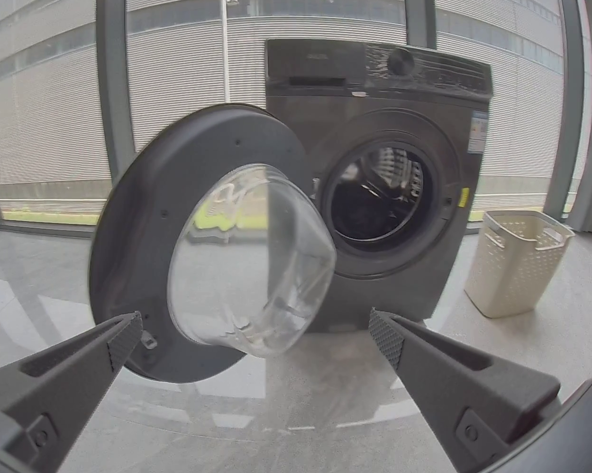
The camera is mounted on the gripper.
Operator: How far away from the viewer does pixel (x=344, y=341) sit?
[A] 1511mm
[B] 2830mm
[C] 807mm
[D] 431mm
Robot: C
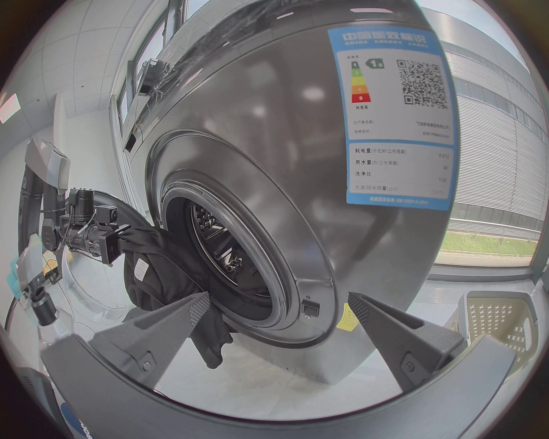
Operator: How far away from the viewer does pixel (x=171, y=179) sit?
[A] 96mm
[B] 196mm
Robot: B
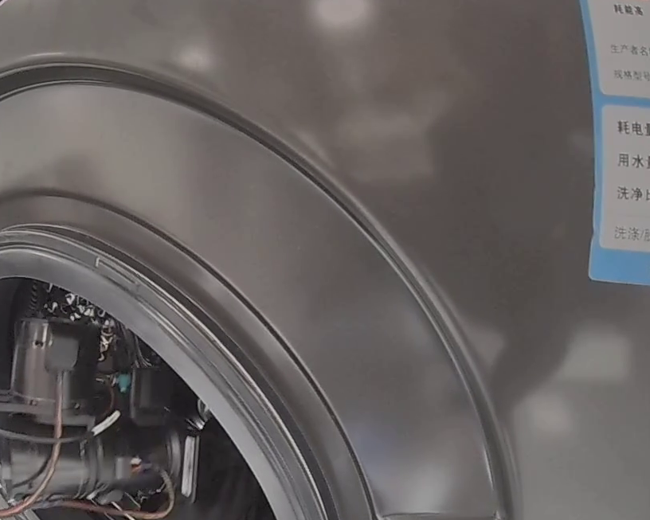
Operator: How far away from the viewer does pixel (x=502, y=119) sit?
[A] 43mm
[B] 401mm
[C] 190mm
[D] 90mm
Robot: D
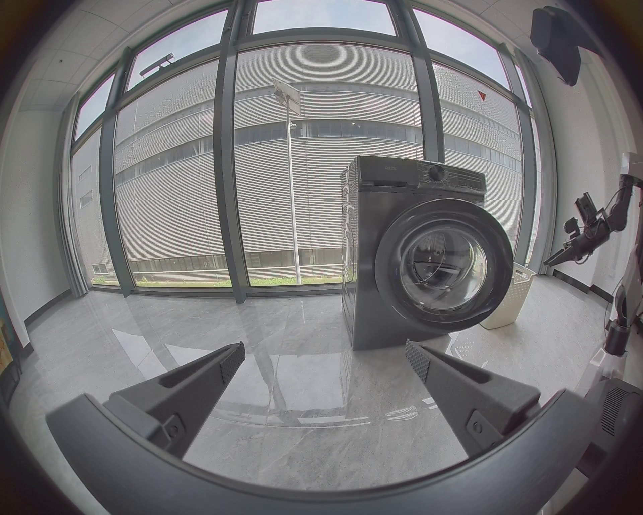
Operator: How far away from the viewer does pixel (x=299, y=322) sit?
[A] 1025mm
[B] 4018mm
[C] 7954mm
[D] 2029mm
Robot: A
